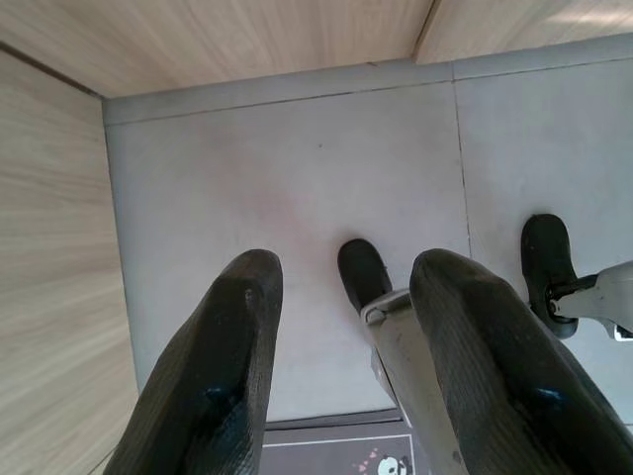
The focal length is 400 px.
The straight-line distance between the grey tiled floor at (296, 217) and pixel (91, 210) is 310 mm.
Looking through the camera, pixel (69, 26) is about 437 mm away.
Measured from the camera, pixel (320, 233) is 669 mm away.
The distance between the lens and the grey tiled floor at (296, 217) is 669 mm.
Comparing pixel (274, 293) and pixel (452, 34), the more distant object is pixel (452, 34).
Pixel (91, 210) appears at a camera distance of 597 mm.
